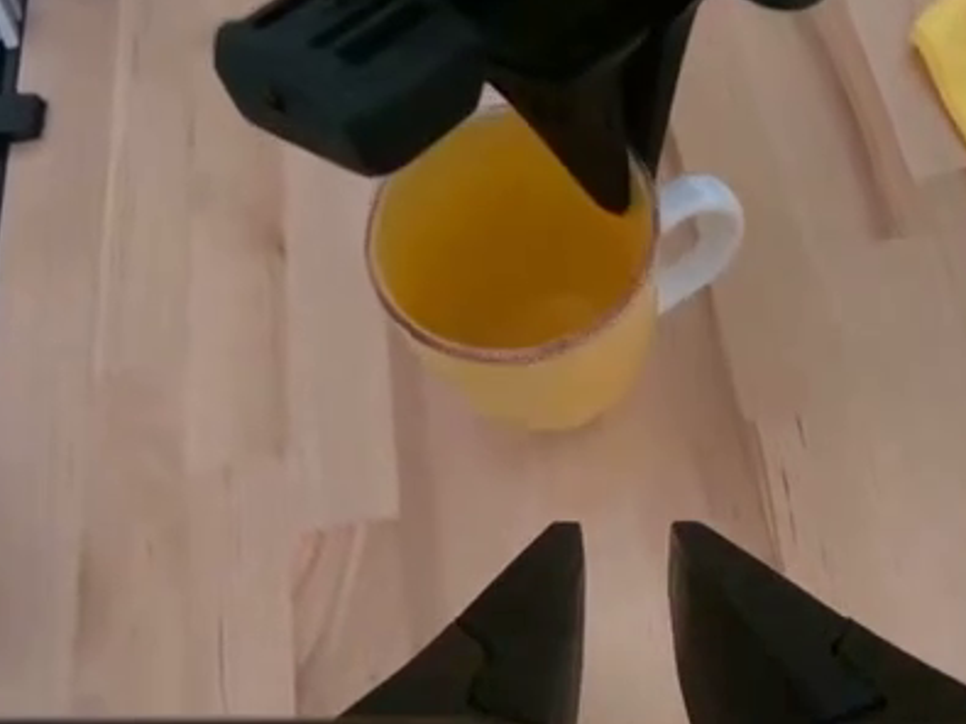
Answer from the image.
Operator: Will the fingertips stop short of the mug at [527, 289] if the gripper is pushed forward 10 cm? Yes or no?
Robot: Yes.
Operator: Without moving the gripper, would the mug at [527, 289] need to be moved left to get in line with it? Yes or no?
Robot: No.
